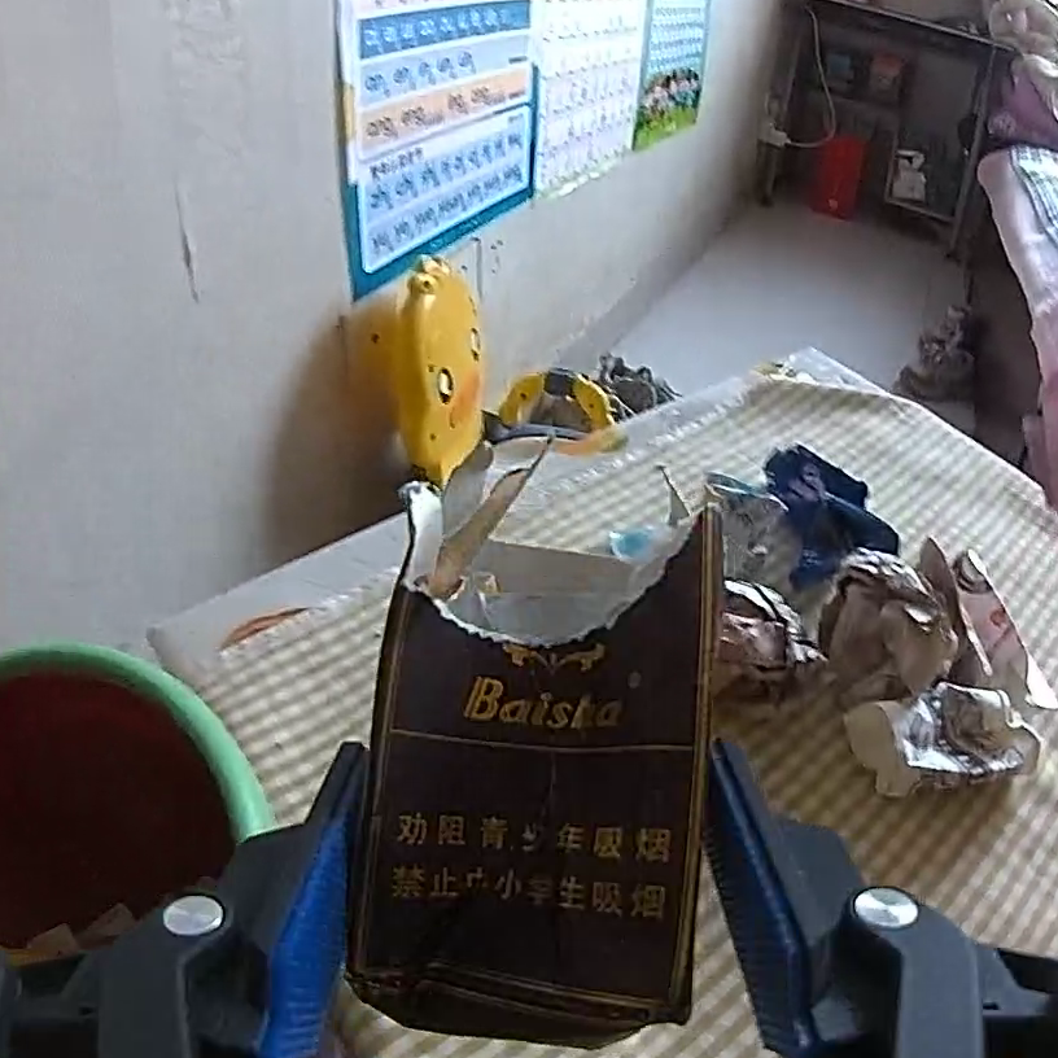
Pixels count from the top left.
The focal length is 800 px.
Prompt: Reading the photo as a north-up map, which of the torn brown Baisha cigarette pack or the yellow duck toy would you reach first when walking in from its southern edge?
Response: The torn brown Baisha cigarette pack

Prompt: Sweeping a ruler's edge top-to-bottom across the picture, which object does it meet first, the torn brown Baisha cigarette pack or the yellow duck toy?
Response: The yellow duck toy

Prompt: Applying a synthetic depth-of-field filter focused right near the lens, which would lose more detail, the torn brown Baisha cigarette pack or the yellow duck toy?
Response: The yellow duck toy

